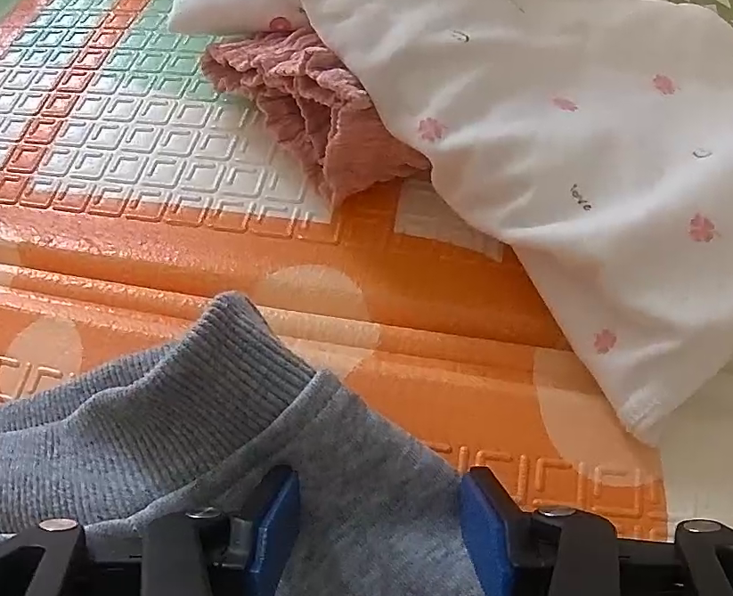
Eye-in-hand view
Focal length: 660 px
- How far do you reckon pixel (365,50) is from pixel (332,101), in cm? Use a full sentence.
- A straight line from pixel (365,50) to pixel (332,101) would be 2.1 cm long.
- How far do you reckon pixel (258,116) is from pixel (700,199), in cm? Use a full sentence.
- A straight line from pixel (258,116) to pixel (700,199) would be 17.4 cm long.
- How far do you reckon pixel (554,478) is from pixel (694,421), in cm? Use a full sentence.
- A straight line from pixel (554,478) to pixel (694,421) would be 5.1 cm long.
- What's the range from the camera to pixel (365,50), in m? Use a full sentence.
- The distance from the camera to pixel (365,50) is 0.193 m.
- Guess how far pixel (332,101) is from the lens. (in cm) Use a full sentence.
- Measured from the camera, pixel (332,101) is 20.7 cm away.
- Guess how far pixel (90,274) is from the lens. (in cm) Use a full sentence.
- Pixel (90,274) lies at roughly 22.5 cm from the camera.
